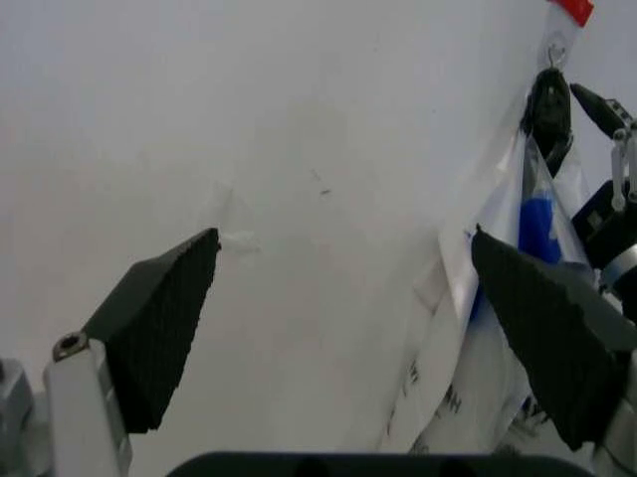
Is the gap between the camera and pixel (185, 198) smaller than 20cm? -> no
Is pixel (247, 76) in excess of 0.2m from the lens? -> yes
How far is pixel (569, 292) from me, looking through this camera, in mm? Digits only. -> 84
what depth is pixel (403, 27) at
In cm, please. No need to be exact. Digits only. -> 38
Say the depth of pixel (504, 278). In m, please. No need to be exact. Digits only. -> 0.11
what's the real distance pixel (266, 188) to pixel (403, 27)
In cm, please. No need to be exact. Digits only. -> 22
